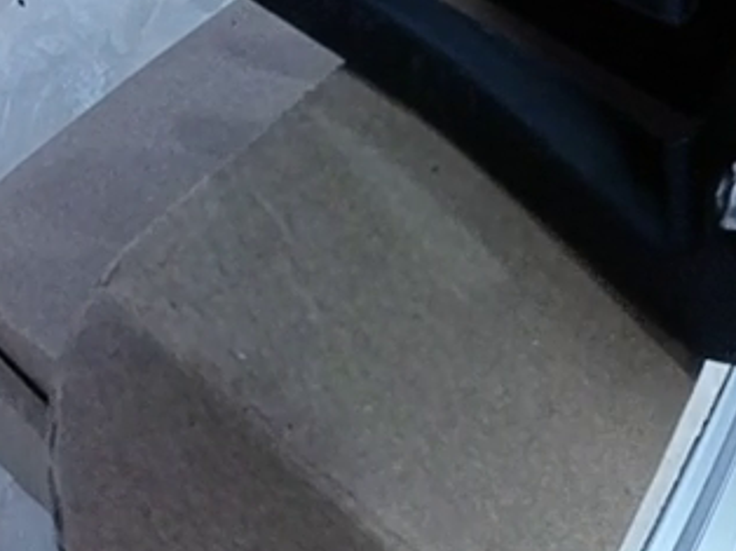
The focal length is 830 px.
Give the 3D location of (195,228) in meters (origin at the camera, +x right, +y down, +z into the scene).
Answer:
(-0.016, -0.004, 0.074)

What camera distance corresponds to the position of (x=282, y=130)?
3.26 inches

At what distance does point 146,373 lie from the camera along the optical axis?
6.7cm

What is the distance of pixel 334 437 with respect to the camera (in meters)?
0.071

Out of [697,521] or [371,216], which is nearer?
[371,216]

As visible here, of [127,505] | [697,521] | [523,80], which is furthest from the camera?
[697,521]

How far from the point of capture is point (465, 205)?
0.088m

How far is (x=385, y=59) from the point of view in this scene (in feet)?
0.283

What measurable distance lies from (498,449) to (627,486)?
0.049ft

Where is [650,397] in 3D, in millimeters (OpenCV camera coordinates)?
(30, 13, 85)

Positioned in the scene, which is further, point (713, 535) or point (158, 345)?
point (713, 535)

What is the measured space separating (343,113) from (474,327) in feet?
0.087

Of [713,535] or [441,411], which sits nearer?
[441,411]

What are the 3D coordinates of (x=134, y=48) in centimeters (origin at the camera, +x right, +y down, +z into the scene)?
(-6.2, -6.0, 20.7)

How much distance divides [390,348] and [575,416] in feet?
0.068

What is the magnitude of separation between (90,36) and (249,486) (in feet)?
0.552

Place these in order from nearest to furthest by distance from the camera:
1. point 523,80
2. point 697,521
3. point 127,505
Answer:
point 127,505 < point 523,80 < point 697,521

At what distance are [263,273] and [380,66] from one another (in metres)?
0.028

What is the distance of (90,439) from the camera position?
64 millimetres

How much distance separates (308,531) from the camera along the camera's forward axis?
6.7 centimetres

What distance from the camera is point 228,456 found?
67 millimetres

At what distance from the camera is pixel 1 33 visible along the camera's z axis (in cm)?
18.9
